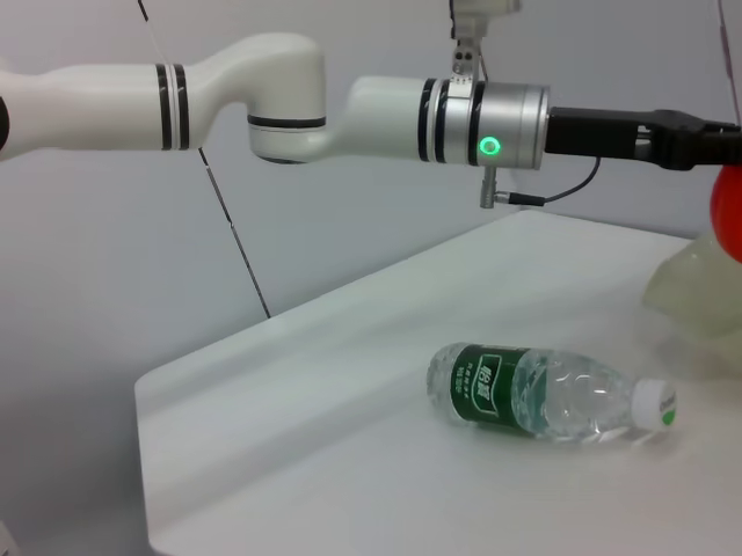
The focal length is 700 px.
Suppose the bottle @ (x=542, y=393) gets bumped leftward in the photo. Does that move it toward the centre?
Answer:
yes
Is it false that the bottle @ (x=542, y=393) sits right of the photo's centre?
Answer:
no
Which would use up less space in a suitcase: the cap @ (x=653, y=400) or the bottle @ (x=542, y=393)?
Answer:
the cap
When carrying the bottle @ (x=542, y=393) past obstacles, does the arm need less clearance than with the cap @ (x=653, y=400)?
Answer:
no
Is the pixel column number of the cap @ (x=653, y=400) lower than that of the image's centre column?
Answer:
no
